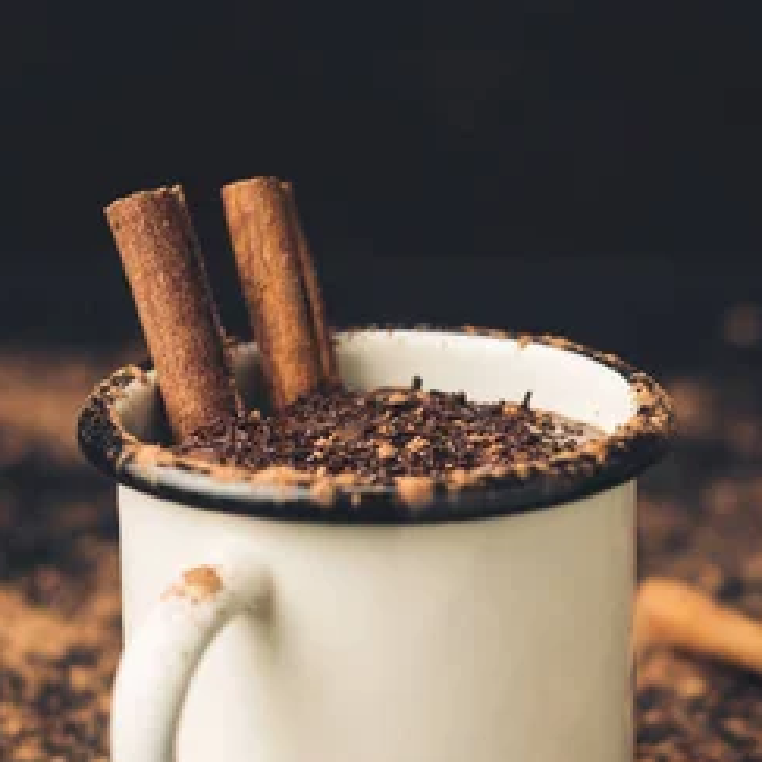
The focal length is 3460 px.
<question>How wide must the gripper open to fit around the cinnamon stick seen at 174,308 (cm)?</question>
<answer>1.2</answer>
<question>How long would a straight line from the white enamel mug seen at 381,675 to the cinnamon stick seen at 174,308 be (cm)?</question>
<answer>7.2</answer>
